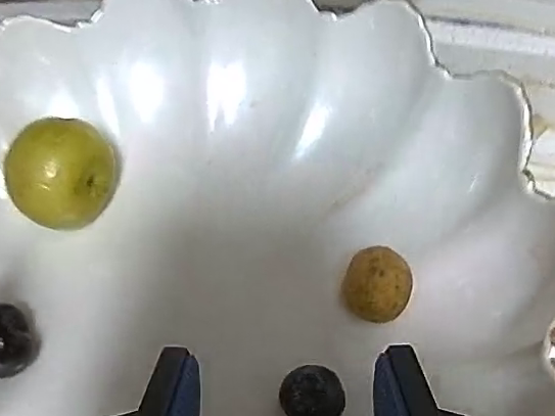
Suppose the picture is reflected across a vertical line. Would the green fruit at <58, 162> then sit to the right or left of the small tan fruit at <376, 286>?
Answer:
right
To pass between the green fruit at <58, 162> and the small tan fruit at <376, 286> without going around either, which side of the small tan fruit at <376, 286> should the fingers skim past, left or right?
Answer:
left
